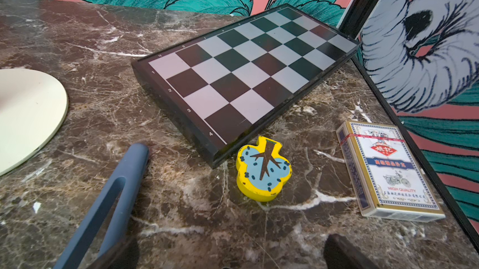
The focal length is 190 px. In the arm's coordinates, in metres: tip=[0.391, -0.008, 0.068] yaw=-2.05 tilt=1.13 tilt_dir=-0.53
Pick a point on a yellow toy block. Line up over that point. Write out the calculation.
Yellow toy block: at (264, 168)
Spot straight below the gripper: (221, 260)
Error right in the image ≈ 0.035 m
Error up in the image ≈ 0.063 m
Image right, in the arm's axes = (cos(yaw), sin(yaw)) = (cos(-2.05), sin(-2.05)) = (-0.461, -0.887)
Image up, in the arm's axes = (-sin(yaw), cos(yaw)) = (0.887, -0.461)
Move = error right × image right + error up × image up = 0.035 × (-0.461, -0.887) + 0.063 × (0.887, -0.461) = (0.040, -0.060) m
New position = tip + move = (0.391, -0.008) + (0.040, -0.060) = (0.431, -0.068) m
Length of the move = √(0.040² + (-0.060)²) = 0.072 m
Already lined up (within 0.02 m)? 0.072 ≥ 0.02, so no
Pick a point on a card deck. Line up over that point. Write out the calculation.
Card deck: at (386, 168)
Spot straight below the gripper: (221, 260)
Error right in the image ≈ 0.151 m
Error up in the image ≈ 0.071 m
Image right, in the arm's axes = (cos(yaw), sin(yaw)) = (cos(-2.05), sin(-2.05)) = (-0.461, -0.887)
Image up, in the arm's axes = (-sin(yaw), cos(yaw)) = (0.887, -0.461)
Move = error right × image right + error up × image up = 0.151 × (-0.461, -0.887) + 0.071 × (0.887, -0.461) = (-0.007, -0.167) m
New position = tip + move = (0.391, -0.008) + (-0.007, -0.167) = (0.384, -0.175) m
Length of the move = √((-0.007)² + (-0.167)²) = 0.167 m
Already lined up (within 0.02 m)? 0.167 ≥ 0.02, so no
